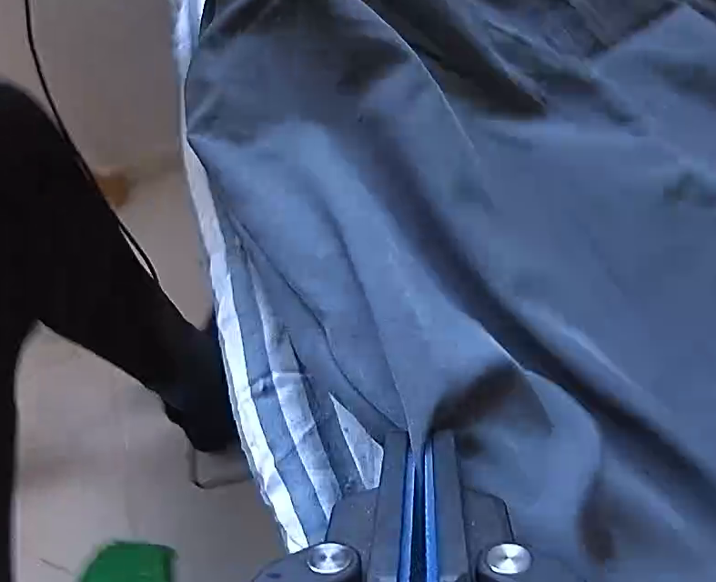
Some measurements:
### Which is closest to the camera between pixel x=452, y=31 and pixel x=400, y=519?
Pixel x=400, y=519.

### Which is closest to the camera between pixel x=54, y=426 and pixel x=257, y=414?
Pixel x=257, y=414.

